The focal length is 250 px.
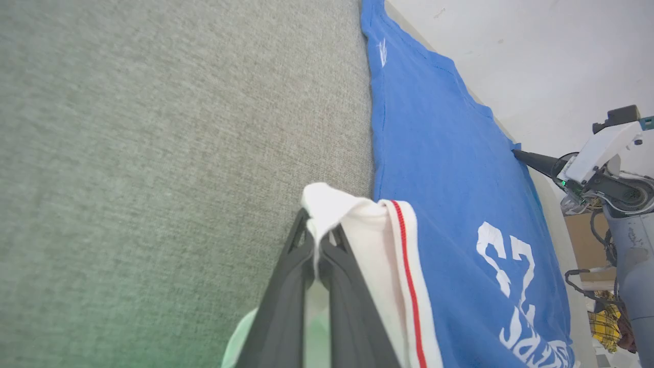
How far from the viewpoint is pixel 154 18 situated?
4.05 inches

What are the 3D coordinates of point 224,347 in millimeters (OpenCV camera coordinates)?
(-36, 61, 88)

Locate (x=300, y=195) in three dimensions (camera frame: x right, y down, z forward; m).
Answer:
(-0.012, 0.008, 0.118)

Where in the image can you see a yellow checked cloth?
[605,327]

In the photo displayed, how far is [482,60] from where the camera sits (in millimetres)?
494

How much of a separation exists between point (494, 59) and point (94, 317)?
0.64 metres

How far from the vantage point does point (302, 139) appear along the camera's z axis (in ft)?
0.42

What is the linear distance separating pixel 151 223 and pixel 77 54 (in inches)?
2.57

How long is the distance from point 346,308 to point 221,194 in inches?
2.54

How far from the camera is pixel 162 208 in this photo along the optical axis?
0.285 ft

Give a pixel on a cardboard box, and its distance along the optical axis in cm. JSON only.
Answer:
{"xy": [583, 240], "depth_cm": 87.5}

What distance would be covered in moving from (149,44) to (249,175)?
66 millimetres

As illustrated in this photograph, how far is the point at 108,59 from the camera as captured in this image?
0.09 metres

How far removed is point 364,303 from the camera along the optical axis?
61 millimetres

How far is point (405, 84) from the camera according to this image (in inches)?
7.77

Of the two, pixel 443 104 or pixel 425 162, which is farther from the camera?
pixel 443 104

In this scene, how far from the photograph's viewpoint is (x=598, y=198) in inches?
11.11

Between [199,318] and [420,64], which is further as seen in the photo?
[420,64]

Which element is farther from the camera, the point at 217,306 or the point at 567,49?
the point at 567,49
